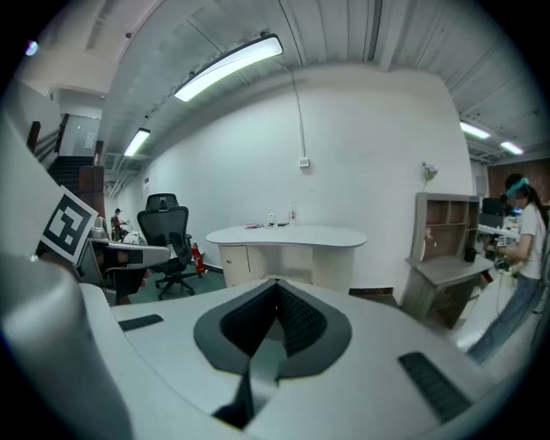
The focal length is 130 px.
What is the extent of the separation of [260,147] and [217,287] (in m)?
1.665

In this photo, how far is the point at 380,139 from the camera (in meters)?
0.857

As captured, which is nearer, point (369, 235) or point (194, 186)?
point (369, 235)

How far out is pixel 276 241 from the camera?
771mm

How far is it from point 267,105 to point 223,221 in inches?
56.26

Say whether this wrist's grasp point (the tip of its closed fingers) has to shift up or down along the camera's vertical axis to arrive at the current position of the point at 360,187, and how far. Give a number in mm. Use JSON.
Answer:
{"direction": "up", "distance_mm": 314}

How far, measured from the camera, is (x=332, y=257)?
708 mm

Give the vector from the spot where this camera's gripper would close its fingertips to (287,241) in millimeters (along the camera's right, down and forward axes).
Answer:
(74, 81, 643)

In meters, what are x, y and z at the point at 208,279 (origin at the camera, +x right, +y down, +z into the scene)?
(-0.906, 0.827, 1.532)

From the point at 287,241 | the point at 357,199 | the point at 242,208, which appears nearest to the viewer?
the point at 287,241

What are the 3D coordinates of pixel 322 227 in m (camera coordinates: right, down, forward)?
(0.391, 0.077, 1.050)

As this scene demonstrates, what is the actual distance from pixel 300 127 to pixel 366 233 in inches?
45.34

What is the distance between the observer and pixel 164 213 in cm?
102.7

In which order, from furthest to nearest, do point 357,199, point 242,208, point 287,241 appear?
point 242,208
point 357,199
point 287,241

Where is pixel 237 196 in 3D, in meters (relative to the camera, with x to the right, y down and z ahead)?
(-0.428, -0.243, 1.402)

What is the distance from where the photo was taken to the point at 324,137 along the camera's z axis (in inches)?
40.42

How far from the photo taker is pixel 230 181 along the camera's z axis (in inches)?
55.65

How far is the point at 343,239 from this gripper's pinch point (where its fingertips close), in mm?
719

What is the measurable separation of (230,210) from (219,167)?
1.812 feet

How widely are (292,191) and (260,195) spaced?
330 millimetres

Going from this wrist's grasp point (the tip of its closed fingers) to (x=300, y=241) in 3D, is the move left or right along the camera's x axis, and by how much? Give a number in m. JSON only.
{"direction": "right", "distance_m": 0.147}

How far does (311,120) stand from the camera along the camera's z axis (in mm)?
1039

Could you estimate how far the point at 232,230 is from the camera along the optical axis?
44.39 inches

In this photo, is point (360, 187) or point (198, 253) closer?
point (360, 187)

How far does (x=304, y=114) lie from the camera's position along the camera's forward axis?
3.441 feet

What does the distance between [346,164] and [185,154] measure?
2.200 m

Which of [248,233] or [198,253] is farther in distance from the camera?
[198,253]
